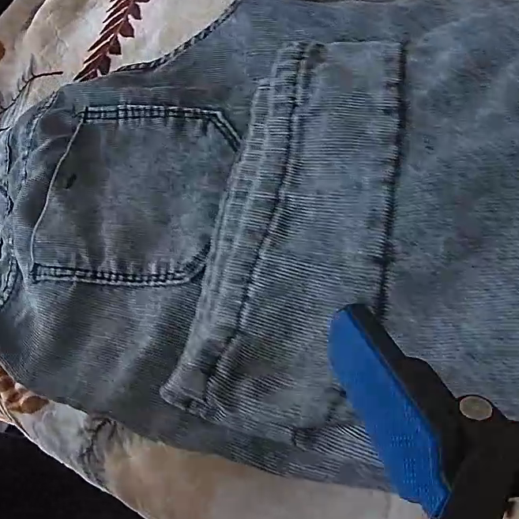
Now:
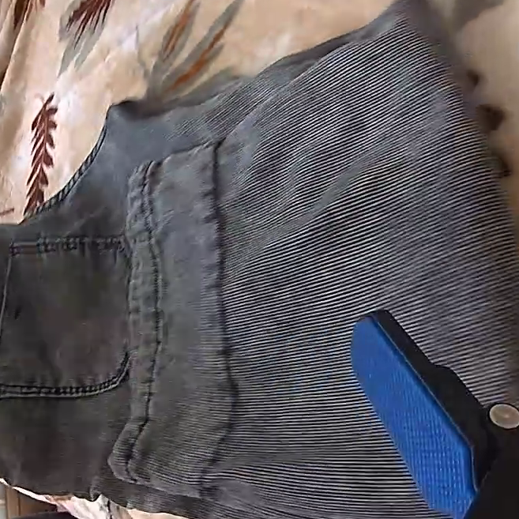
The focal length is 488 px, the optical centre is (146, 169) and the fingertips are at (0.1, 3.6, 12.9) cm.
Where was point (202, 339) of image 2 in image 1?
[350, 240]
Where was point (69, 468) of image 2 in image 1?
[77, 371]
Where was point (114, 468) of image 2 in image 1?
[177, 384]
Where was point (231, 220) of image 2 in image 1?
[417, 118]
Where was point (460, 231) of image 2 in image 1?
out of view
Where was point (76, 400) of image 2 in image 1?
[113, 289]
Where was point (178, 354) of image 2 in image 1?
[306, 254]
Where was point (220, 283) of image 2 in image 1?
[393, 180]
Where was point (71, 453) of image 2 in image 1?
[88, 353]
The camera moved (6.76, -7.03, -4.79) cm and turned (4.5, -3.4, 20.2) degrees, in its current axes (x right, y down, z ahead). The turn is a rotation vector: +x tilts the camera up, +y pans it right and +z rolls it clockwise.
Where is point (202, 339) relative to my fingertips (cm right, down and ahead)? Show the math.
In image 1: (350, 240)
Lens distortion: noticeable, but triangulation still works here
Corrected for the turn = (350, 240) rotated by (-4.5, 3.4, -20.2) degrees = (406, 198)
Shift in x = 406 - 202 = 204 px
Pixels from centre = 406 - 146 = 260 px
Depth = (focal length * move right - pixels from centre * move ahead) / shift = (488 * 6.76 - 260 * (-4.79)) / 204 = (3298.88 - (-1245.4)) / 204 = 4544.28 / 204 = 22.3 cm
Right of the camera ~ 2.7 cm
Down from the camera ~ 8.2 cm
From the fingertips = (right, down, depth) - fingertips = (2.7, 8.2, 22.3) - (0.1, 3.6, 12.9) = (2.6, 4.6, 9.4) cm
Would the fingertips close on that exact spot? no
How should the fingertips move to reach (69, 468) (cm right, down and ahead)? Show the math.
In image 1: (77, 371)
Lens distortion: too large to triangulate
Depth by eye ~ 24.6 cm
Right of the camera ~ -4.5 cm
Down from the camera ~ 17.7 cm
From the fingertips = (right, down, depth) - fingertips = (-4.5, 17.7, 24.6) - (0.1, 3.6, 12.9) = (-4.6, 14.1, 11.7) cm
Would the fingertips close on that exact spot? no
